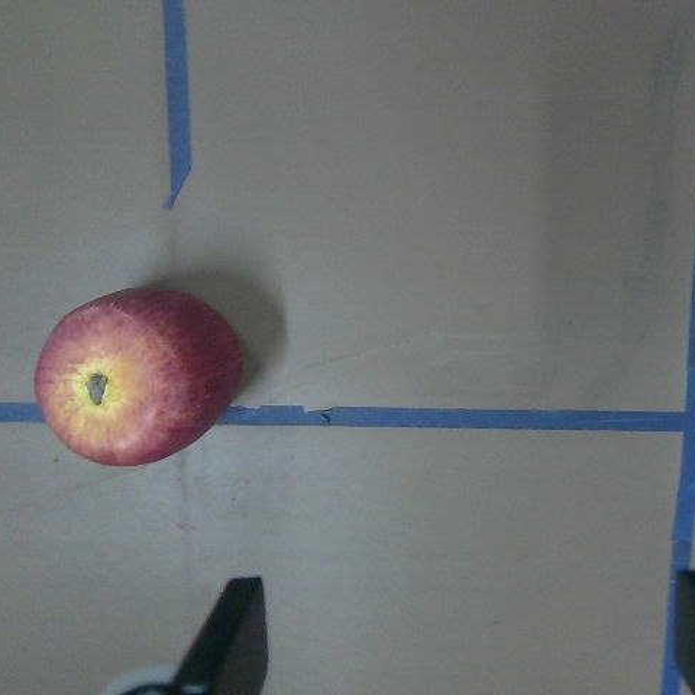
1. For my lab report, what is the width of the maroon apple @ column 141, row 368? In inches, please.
3.2 inches or so.
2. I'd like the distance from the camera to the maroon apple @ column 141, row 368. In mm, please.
Estimated at 257 millimetres.
